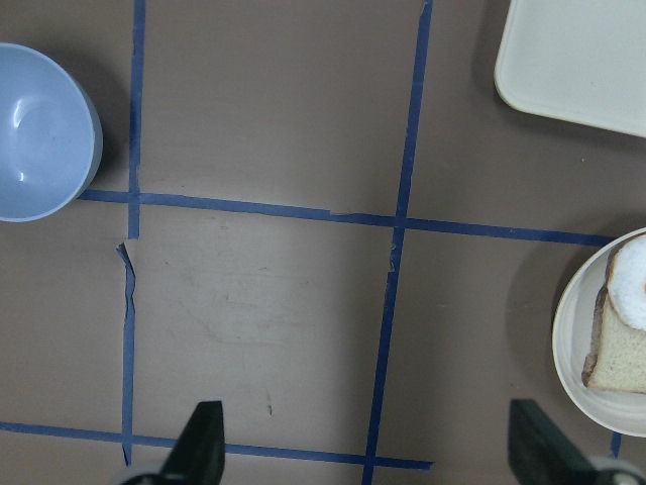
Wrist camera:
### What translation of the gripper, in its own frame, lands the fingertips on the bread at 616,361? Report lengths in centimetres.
right 25.0 centimetres, down 7.8 centimetres, forward 26.0 centimetres

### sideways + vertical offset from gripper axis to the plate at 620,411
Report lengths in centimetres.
right 26.3 centimetres, down 13.1 centimetres

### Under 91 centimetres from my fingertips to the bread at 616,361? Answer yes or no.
yes

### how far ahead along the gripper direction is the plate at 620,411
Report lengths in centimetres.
26.9 centimetres

